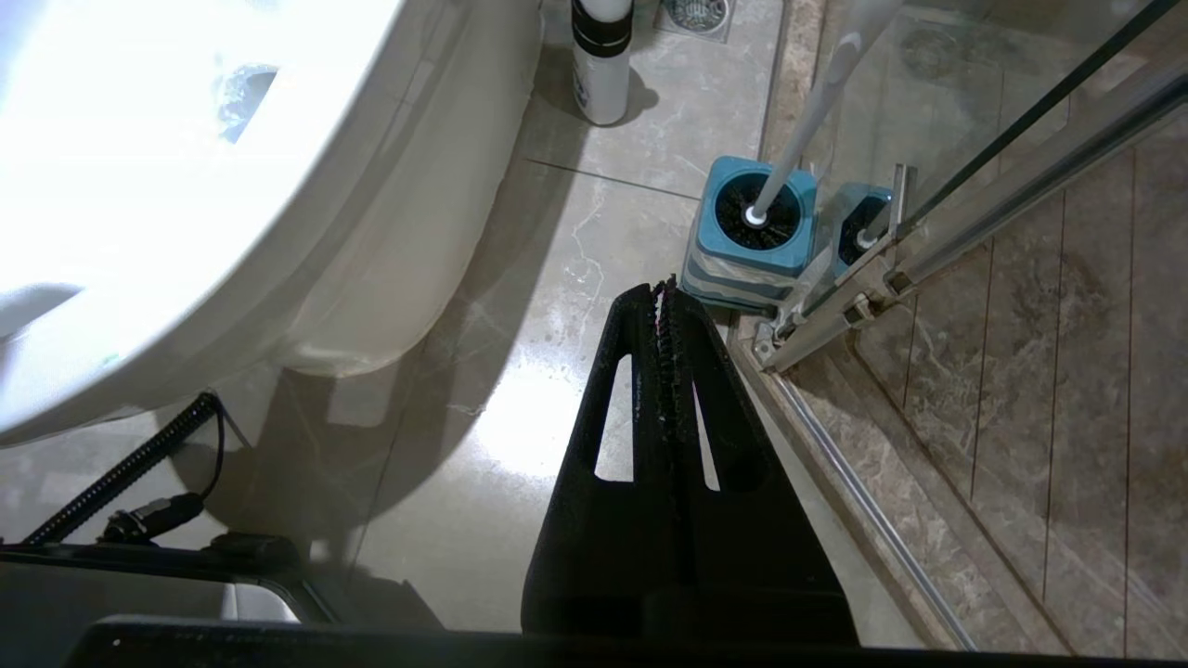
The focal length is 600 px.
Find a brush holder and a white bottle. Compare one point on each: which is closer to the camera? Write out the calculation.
Brush holder: at (756, 222), depth ≈ 53.5 cm
White bottle: at (602, 57), depth ≈ 61.4 cm
Comparison: 53.5 < 61.4
Closer: brush holder
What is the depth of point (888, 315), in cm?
65.0
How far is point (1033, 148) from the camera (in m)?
0.254
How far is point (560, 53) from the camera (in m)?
0.748
